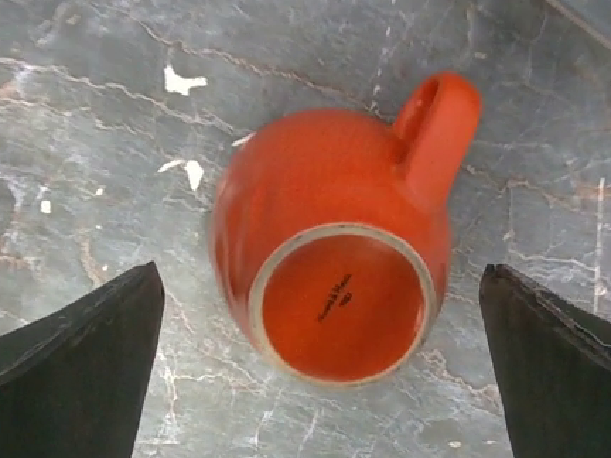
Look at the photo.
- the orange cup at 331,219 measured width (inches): 2.2
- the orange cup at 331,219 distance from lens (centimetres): 12.0
